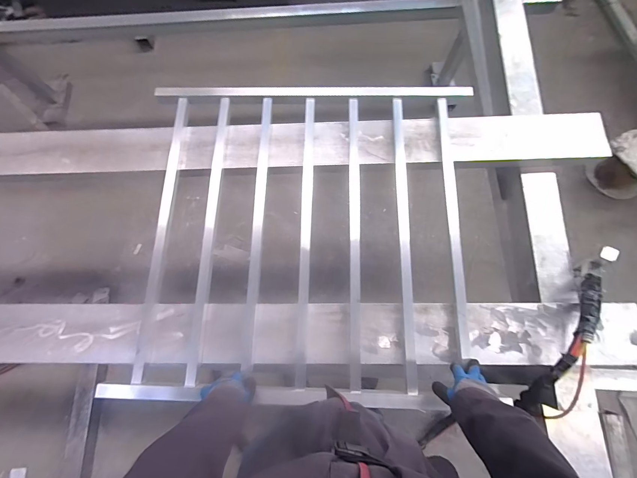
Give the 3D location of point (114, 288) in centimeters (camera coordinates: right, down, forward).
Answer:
(-109.1, 26.4, 158.0)

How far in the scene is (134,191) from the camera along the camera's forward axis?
1.858 meters

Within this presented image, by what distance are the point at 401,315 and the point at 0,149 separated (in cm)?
148.6

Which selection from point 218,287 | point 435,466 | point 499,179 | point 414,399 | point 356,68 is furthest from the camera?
point 356,68

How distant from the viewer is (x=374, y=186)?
84.7 centimetres

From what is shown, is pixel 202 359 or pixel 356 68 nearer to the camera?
pixel 202 359

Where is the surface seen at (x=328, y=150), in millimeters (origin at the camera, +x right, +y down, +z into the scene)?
(32, -273, 912)

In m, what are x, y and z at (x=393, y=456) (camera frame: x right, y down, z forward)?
(0.117, 0.339, 0.461)

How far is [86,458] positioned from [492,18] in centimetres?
258.9

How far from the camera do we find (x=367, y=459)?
0.413 m

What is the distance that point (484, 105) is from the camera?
1145mm

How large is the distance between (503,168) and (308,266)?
2.541ft

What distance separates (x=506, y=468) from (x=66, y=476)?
184.1cm

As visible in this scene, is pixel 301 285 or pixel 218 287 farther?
pixel 218 287

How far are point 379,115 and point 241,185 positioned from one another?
92.2 cm

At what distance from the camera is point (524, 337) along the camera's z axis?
78.0 centimetres

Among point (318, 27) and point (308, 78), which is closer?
point (318, 27)

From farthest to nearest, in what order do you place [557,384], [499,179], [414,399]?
[499,179], [557,384], [414,399]

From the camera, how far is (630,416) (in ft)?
4.622

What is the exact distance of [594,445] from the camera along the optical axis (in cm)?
83.8

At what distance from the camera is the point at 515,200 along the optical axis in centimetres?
96.3

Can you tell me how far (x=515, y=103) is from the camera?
1.011m

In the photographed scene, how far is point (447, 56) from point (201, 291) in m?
1.908
